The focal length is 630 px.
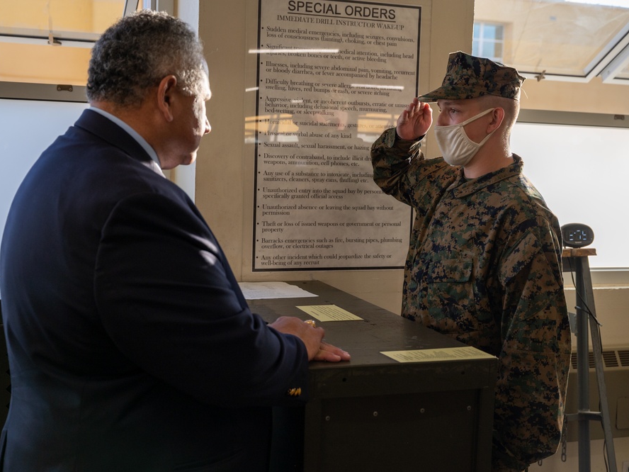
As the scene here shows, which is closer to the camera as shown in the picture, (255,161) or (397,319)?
(397,319)

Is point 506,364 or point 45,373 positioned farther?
point 506,364

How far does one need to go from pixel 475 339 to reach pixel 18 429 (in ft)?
3.89

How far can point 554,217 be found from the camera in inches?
71.3

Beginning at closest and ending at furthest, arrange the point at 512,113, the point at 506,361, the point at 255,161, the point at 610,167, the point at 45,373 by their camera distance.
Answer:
the point at 45,373
the point at 506,361
the point at 512,113
the point at 255,161
the point at 610,167

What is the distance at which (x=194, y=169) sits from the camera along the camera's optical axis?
2.31 metres

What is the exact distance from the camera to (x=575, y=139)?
10.9 ft

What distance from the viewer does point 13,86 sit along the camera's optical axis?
2480 millimetres

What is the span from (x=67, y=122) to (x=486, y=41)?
79.2 inches

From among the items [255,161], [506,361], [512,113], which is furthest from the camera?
[255,161]

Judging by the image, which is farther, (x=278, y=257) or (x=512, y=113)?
(x=278, y=257)

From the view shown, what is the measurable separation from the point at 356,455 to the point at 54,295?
687mm

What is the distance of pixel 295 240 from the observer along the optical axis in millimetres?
2428

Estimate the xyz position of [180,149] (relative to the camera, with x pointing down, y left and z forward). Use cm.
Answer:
(-18, 27, 129)

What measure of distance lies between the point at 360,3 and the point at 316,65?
0.99 ft

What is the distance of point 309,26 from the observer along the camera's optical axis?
93.7 inches

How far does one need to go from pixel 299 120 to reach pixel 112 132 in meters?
1.29

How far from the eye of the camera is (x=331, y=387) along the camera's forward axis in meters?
1.26

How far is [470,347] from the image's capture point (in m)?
1.49

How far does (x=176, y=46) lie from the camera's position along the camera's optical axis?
47.9 inches

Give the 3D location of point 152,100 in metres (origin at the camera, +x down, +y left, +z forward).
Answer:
(-0.26, 0.31, 1.21)

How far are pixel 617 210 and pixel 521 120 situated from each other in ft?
2.51

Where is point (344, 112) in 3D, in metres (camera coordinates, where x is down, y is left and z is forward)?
(-0.48, -0.12, 2.46)
